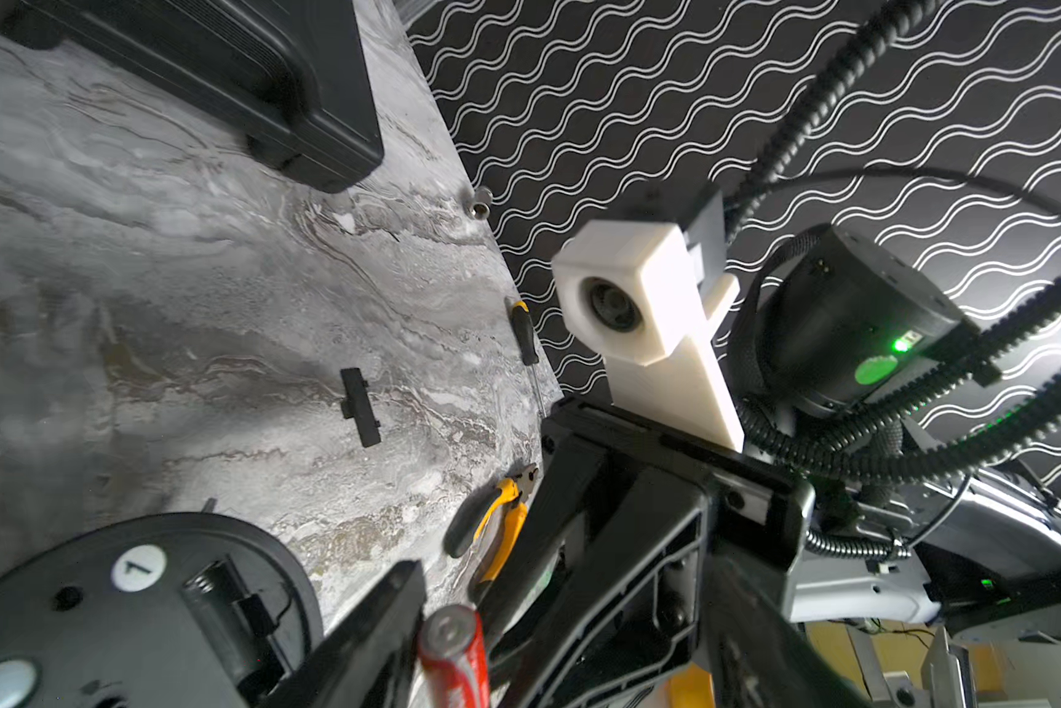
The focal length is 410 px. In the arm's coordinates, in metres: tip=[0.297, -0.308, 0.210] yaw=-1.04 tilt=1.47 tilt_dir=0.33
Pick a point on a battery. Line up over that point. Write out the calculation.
Battery: pixel (449, 635)
Where the gripper would land: (183, 677)
Offset right in the picture ≈ -0.013 m, ignoring height (the point only appears right of the landing spot because of the viewpoint)
Offset up in the picture ≈ -0.011 m, ignoring height (the point only appears above the landing spot because of the viewpoint)
Picture right, in the arm's axes = (cos(yaw), sin(yaw)) = (cos(-1.04), sin(-1.04)) = (0.506, -0.862)
Picture up, in the arm's axes = (-sin(yaw), cos(yaw)) = (0.862, 0.506)
Move = offset right × picture right + offset up × picture up = -0.013 × (0.506, -0.862) + (-0.011) × (0.862, 0.506) = (-0.016, 0.006) m
Goal = tip + move = (0.297, -0.308) + (-0.016, 0.006) = (0.281, -0.302) m
Length of the move = √((-0.016)² + 0.006²) = 0.017 m
Lined up to begin with (within 0.02 m)? 0.017 < 0.02, so yes
